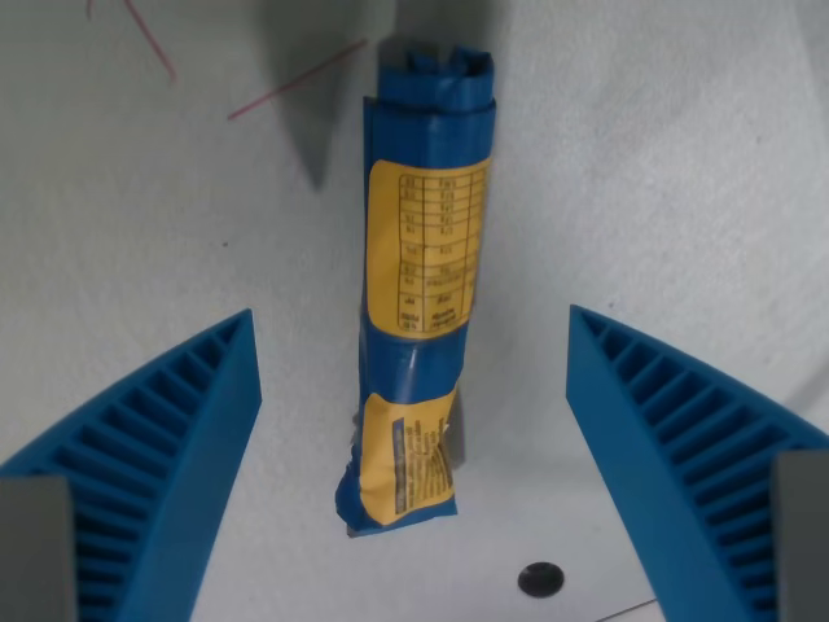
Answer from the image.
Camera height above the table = 0.229 m.
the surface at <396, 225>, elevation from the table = 0.032 m.
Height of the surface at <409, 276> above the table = 0.035 m.
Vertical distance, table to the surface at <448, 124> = 0.035 m.
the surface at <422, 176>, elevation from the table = 0.035 m.
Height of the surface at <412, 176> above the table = 0.034 m.
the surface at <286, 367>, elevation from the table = 0.000 m.
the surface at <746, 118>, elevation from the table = 0.000 m.
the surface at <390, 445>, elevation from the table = 0.034 m.
